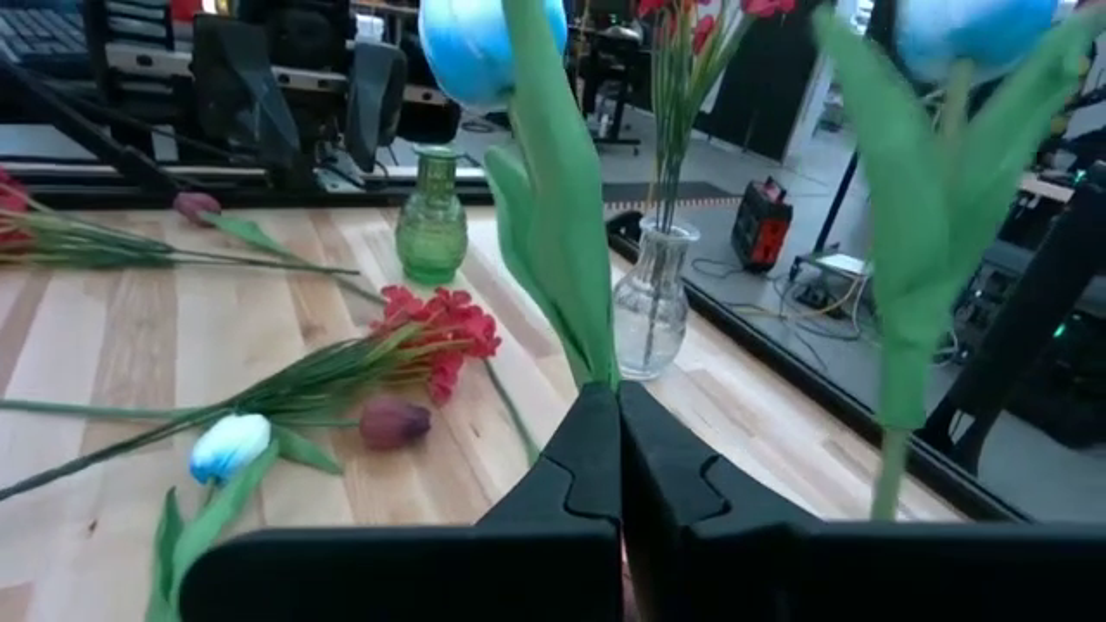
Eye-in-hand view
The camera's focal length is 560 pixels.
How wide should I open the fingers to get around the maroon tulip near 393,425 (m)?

0.044

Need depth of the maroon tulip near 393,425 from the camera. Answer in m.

0.363

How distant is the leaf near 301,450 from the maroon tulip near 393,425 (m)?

0.058

